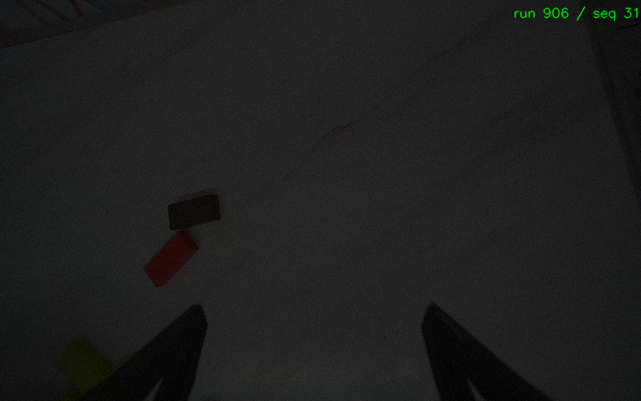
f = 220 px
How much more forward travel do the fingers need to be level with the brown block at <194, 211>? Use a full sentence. Along the gripper's pointing direction, the brown block at <194, 211> lies ahead of the fingertips by 17.3 cm.
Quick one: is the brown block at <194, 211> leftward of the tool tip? yes
